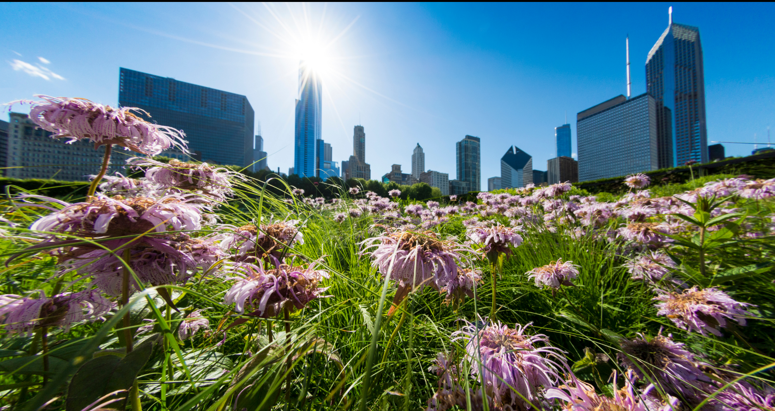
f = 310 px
Operator: What's farther from the viewpoint: the flower cluster at (701, 309) or the purple wildflower at (120, 216)?
Robot: The flower cluster.
Operator: Please estimate the real-world length of the flower cluster at (701, 309), taking its longest visible dimension. Report lengths in cm.
Robot: 6 centimeters.
Operator: how long is the thing, the purple wildflower at (120, 216)
Report lengths in cm.
Robot: 7 centimeters.
